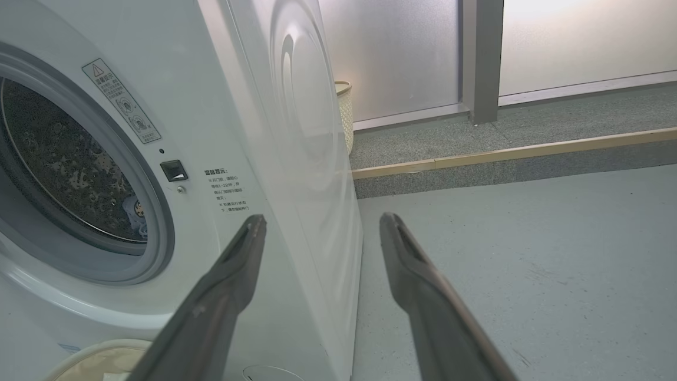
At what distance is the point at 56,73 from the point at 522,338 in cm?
79.1

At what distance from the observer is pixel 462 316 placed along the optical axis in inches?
2.86

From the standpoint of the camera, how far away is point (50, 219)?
1.452 ft

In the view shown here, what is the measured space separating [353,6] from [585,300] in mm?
1061

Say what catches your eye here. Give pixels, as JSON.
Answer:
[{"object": "pale woven bin", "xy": [344, 114]}]

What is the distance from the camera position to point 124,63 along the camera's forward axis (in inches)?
8.67

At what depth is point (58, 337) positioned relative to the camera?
20.55 inches

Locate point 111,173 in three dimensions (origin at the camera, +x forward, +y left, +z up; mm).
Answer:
(457, 380, 28)

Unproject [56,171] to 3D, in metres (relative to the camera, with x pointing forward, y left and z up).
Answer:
(0.448, 0.475, 0.031)

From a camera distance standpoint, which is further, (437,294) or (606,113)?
(606,113)

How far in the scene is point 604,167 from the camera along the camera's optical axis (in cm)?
90.2

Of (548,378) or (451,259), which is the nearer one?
(548,378)

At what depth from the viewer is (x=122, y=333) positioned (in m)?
0.46

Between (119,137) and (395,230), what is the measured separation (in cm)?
30.7

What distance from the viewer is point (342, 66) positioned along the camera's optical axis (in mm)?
1123

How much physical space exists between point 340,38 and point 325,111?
69.7cm

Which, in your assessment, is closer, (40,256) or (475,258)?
(40,256)

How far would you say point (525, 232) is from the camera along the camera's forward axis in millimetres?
777
